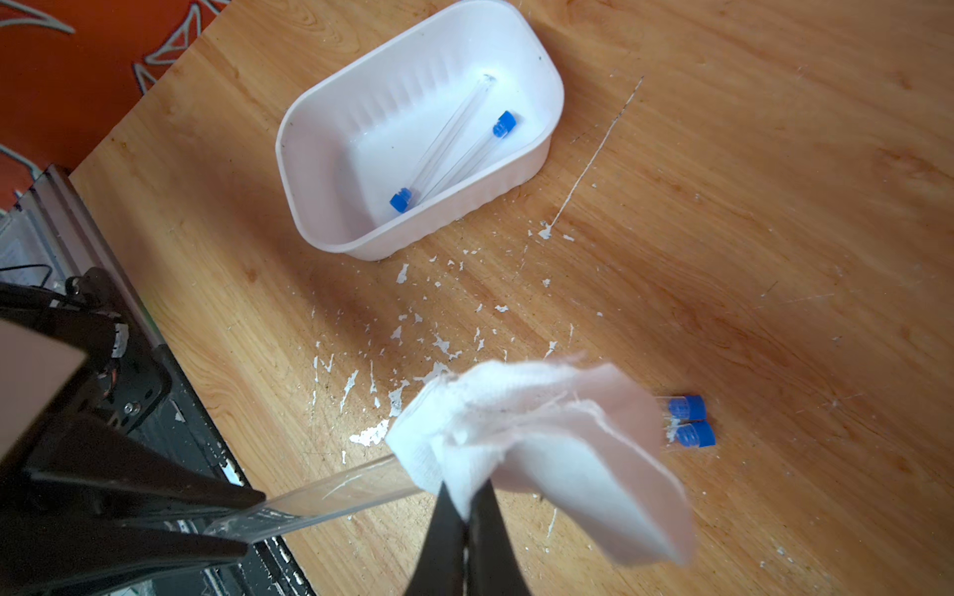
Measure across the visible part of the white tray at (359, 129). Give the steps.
Actual size ≈ 16.9 cm
Edge pixels: (370, 51), (464, 214)
Apparent size = √((464 - 370)² + (214 - 51)²) = 188 px
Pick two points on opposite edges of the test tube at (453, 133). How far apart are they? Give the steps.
Actual size ≈ 16.6 cm
Edge pixels: (398, 211), (494, 78)
Apparent size = √((494 - 398)² + (211 - 78)²) = 164 px
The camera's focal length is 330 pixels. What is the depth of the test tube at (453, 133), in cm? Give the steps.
Distance = focal length × actual size / apparent size = 330 × 16.6 / 164 = 33.4 cm
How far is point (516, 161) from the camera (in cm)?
26.7
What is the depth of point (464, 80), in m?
0.36
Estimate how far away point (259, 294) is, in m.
0.36
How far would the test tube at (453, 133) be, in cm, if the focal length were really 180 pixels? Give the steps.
Distance = focal length × actual size / apparent size = 180 × 16.6 / 164 = 18.2 cm
